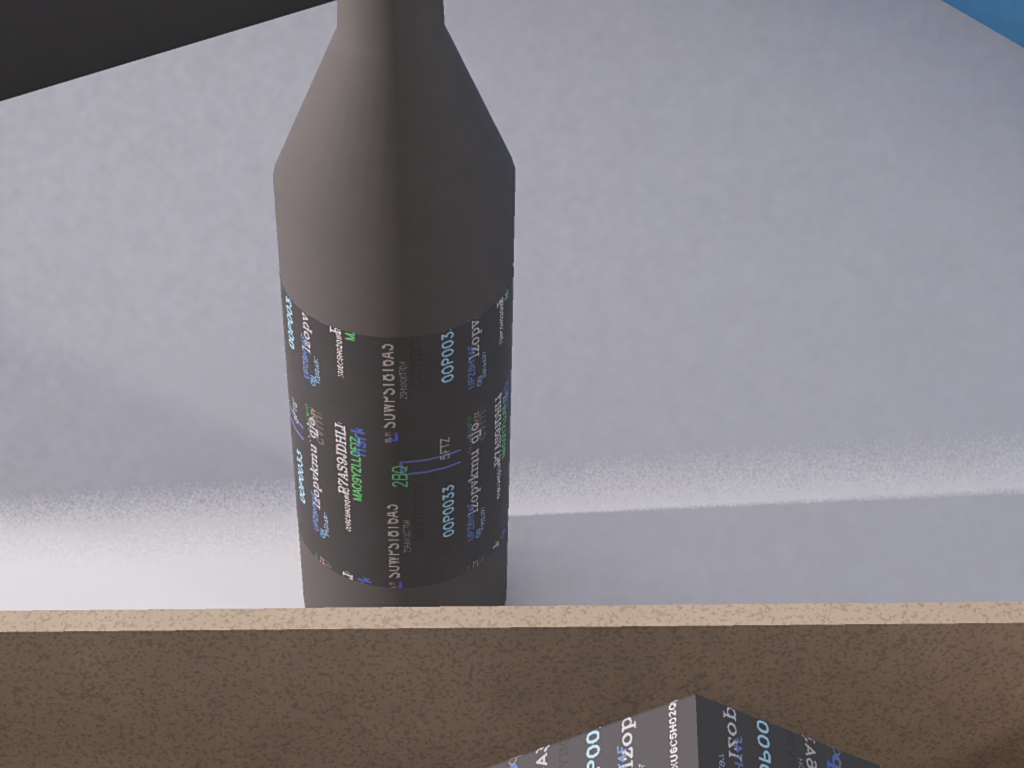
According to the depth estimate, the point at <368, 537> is 26.0 inches from the camera.
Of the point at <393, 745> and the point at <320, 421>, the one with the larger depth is the point at <320, 421>.
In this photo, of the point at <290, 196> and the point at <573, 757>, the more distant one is the point at <290, 196>.
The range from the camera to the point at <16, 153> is 37.6 inches.
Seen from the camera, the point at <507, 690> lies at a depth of 19.6 inches.
